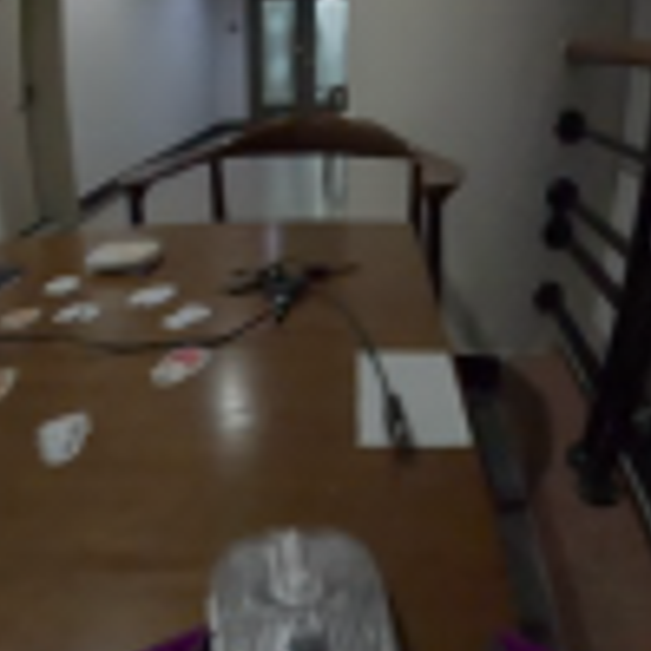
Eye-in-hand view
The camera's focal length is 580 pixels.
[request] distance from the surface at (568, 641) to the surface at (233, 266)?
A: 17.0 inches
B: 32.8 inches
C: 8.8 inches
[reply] B
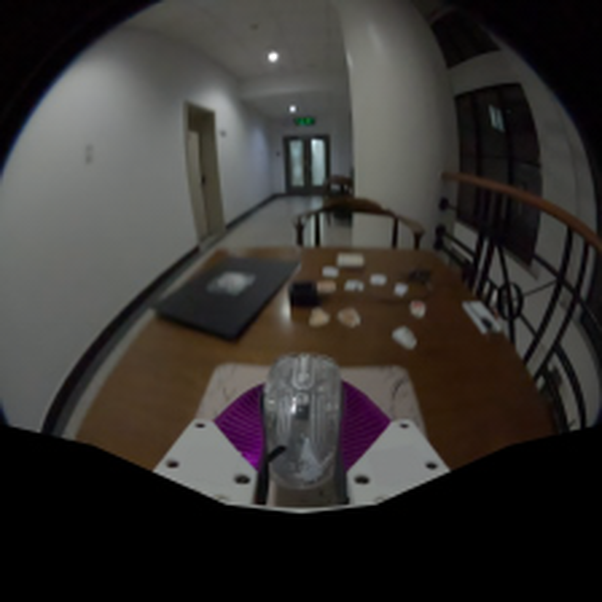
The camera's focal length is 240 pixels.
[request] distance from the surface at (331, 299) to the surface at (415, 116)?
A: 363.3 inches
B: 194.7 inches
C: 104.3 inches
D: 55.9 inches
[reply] D
